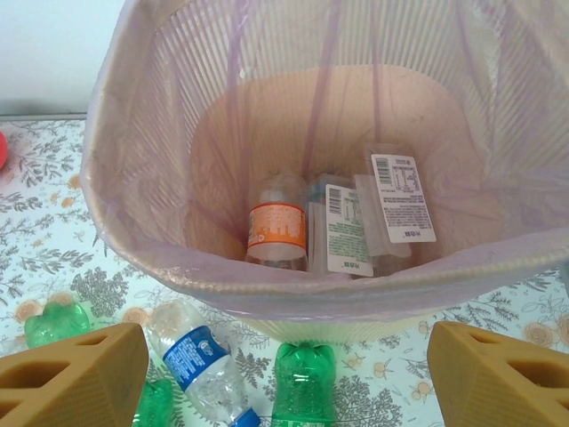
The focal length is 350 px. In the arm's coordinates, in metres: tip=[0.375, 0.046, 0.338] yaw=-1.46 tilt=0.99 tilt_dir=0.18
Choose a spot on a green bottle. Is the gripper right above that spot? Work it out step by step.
Green bottle: pixel (302, 382)
Spot straight below the gripper: (316, 394)
Gap right in the image ≈ -0.013 m
Gap up in the image ≈ 0.010 m
Image right, in the arm's axes = (cos(yaw), sin(yaw)) = (cos(-1.46), sin(-1.46)) = (0.111, -0.994)
Image up, in the arm's axes = (-sin(yaw), cos(yaw)) = (0.994, 0.111)
Move = gap right × image right + gap up × image up = -0.013 × (0.111, -0.994) + 0.010 × (0.994, 0.111) = (0.008, 0.014) m
Goal = tip + move = (0.375, 0.046) + (0.008, 0.014) = (0.383, 0.060) m
Length of the move = √(0.008² + 0.014²) = 0.016 m
Lined up (within 0.02 m)? 0.016 < 0.02, so yes
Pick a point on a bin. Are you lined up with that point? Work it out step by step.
Bin: pixel (307, 301)
Spot straight below the gripper: (316, 394)
Gap right in the image ≈ 0.004 m
Gap up in the image ≈ 0.021 m
Image right, in the arm's axes = (cos(yaw), sin(yaw)) = (cos(-1.46), sin(-1.46)) = (0.111, -0.994)
Image up, in the arm's axes = (-sin(yaw), cos(yaw)) = (0.994, 0.111)
Move = gap right × image right + gap up × image up = 0.004 × (0.111, -0.994) + 0.021 × (0.994, 0.111) = (0.021, -0.002) m
Goal = tip + move = (0.375, 0.046) + (0.021, -0.002) = (0.396, 0.044) m
Length of the move = √(0.021² + (-0.002)²) = 0.021 m
Lined up (within 0.02 m)? 0.021 ≥ 0.02, so no
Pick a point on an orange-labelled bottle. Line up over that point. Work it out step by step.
Orange-labelled bottle: pixel (277, 226)
Spot straight below the gripper: (316, 394)
Gap right in the image ≈ -0.028 m
Gap up in the image ≈ 0.140 m
Image right, in the arm's axes = (cos(yaw), sin(yaw)) = (cos(-1.46), sin(-1.46)) = (0.111, -0.994)
Image up, in the arm's axes = (-sin(yaw), cos(yaw)) = (0.994, 0.111)
Move = gap right × image right + gap up × image up = -0.028 × (0.111, -0.994) + 0.140 × (0.994, 0.111) = (0.136, 0.043) m
Goal = tip + move = (0.375, 0.046) + (0.136, 0.043) = (0.511, 0.089) m
Length of the move = √(0.136² + 0.043²) = 0.143 m
Lined up before moving (within 0.02 m)? 0.143 ≥ 0.02, so no
